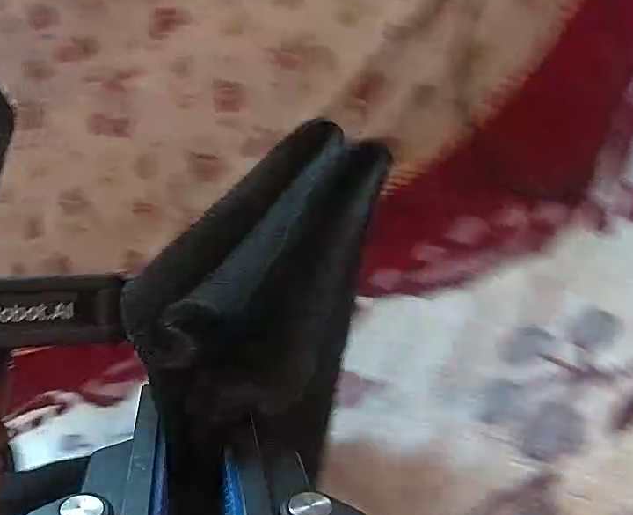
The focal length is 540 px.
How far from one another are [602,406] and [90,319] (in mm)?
192

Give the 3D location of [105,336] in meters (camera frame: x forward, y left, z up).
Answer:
(0.119, 0.049, -0.019)

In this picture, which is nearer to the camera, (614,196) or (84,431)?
(614,196)

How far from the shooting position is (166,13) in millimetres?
441

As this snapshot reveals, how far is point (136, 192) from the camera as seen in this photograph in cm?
46.3

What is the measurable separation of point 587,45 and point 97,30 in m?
0.422

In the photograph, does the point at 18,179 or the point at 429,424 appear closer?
the point at 429,424

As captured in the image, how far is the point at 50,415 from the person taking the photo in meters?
0.416

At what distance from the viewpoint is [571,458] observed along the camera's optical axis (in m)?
0.183

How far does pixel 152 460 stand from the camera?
3.52 inches

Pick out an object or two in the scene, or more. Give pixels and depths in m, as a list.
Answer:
- pants (265, 275): 0.108 m

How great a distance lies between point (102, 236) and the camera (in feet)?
1.578

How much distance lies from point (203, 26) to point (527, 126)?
0.279 meters

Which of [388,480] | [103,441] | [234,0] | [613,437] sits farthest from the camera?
[234,0]

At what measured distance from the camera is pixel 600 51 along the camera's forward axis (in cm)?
28.4

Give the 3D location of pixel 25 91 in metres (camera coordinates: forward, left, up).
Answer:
(0.492, 0.299, 0.179)

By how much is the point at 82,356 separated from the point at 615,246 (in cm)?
46.1

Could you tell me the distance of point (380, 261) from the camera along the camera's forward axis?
355 mm
